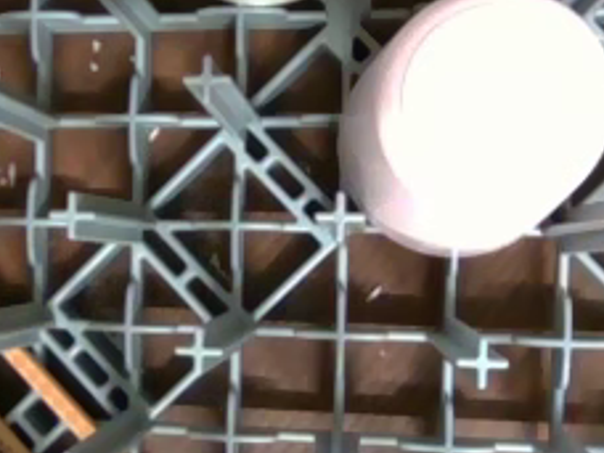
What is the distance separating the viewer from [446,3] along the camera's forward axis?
0.21 m

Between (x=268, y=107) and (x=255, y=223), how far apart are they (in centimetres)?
4.4

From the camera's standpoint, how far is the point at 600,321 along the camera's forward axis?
12.18 inches

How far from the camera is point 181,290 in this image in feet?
1.02

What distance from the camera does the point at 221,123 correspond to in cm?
29.4

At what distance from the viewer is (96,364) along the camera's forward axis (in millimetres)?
316

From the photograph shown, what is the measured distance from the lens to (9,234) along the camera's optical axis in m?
0.32

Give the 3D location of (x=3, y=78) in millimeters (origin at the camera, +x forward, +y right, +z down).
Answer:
(328, -116, -57)

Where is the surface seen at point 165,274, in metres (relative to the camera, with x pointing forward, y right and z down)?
(0.312, -0.050, 0.018)

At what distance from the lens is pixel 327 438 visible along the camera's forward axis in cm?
30.5

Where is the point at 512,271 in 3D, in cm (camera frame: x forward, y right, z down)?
(31.3, 7.4, 1.6)

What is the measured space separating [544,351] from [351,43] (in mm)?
128

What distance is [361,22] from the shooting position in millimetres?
305

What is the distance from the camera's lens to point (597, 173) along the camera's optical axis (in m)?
0.31

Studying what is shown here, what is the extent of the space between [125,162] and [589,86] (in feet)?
0.57

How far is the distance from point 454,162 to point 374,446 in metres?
0.14

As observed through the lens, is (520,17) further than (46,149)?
No

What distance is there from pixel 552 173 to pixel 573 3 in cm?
8.9

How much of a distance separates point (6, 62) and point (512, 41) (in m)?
0.20

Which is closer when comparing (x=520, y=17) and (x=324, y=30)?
(x=520, y=17)
